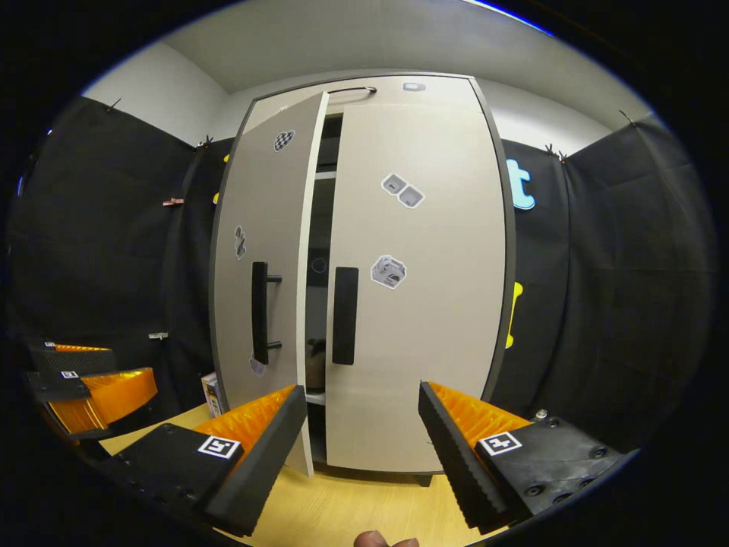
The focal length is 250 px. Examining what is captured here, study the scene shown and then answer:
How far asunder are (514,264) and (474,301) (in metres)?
0.090

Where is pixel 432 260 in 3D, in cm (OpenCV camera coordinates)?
(9.4, -2.0, 32.6)

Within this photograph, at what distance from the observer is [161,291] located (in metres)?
0.837

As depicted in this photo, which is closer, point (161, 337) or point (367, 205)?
point (367, 205)

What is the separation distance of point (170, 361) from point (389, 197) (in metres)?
1.248

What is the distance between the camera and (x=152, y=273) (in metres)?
0.821

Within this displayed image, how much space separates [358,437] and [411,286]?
1.047ft

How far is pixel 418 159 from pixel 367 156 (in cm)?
8.2

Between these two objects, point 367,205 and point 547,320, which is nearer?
point 367,205

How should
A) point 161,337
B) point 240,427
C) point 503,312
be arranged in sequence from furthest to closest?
point 161,337, point 503,312, point 240,427

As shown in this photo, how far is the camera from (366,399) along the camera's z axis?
0.338m

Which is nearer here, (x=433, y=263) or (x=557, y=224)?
(x=433, y=263)

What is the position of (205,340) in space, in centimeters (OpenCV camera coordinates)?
(-71.5, 34.0, 88.9)

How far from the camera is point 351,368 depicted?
1.115 feet

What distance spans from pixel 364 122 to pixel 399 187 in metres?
0.165

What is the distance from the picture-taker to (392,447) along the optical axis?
334 mm

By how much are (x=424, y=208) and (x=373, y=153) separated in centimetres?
13.3

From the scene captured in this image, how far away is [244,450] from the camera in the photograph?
0.199ft

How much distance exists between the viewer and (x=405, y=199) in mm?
334

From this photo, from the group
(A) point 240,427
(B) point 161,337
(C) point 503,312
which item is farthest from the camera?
(B) point 161,337

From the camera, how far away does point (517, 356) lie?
0.875m

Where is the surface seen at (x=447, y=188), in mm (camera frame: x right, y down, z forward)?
(123, -142, 326)

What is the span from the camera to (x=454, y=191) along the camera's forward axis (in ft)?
1.062
